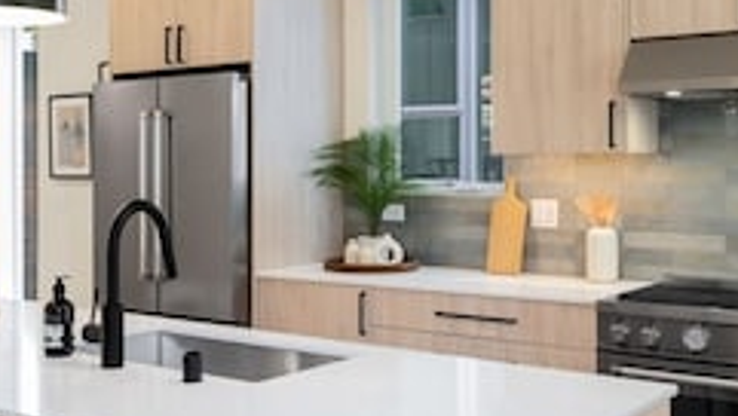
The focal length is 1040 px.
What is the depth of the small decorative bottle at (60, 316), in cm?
255.9
